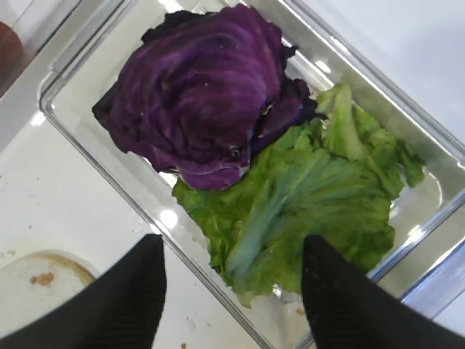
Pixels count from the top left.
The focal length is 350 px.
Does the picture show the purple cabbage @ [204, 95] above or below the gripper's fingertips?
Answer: above
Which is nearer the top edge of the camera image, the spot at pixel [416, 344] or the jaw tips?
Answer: the jaw tips
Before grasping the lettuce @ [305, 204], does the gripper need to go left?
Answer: no
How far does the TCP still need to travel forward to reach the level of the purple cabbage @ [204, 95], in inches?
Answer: 3.8 inches
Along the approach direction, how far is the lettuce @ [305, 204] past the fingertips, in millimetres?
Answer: 73 millimetres
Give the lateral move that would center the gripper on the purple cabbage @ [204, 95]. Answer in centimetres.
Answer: left 1.6 centimetres
